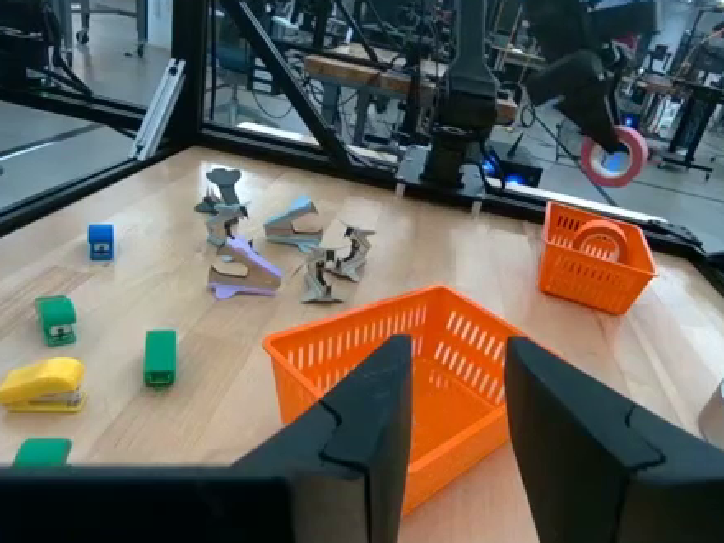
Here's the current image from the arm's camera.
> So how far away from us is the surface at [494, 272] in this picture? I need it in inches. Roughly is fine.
22 in
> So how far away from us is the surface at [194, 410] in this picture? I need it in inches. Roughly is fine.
12 in
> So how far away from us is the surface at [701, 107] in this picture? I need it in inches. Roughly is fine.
142 in
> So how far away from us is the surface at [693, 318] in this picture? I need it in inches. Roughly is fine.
21 in
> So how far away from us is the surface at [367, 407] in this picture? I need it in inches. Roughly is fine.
3 in
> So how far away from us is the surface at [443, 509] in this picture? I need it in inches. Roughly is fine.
11 in
